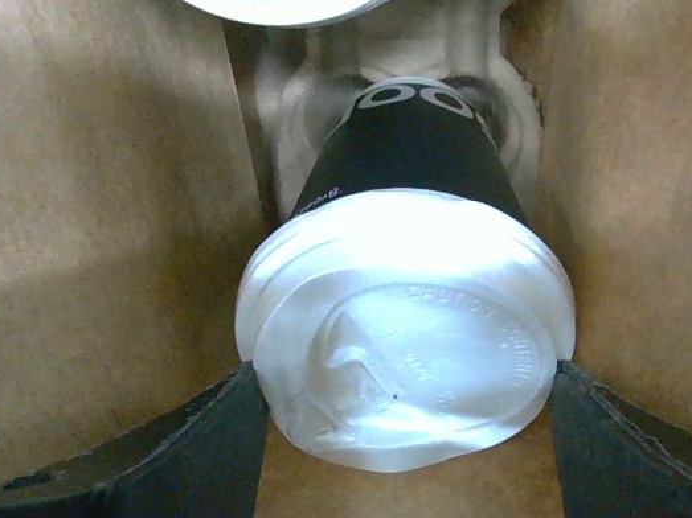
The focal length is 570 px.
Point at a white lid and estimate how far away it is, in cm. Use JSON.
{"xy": [404, 309], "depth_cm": 12.9}
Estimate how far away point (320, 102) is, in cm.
24.5
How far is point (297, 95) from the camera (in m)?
0.245
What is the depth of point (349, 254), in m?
0.125
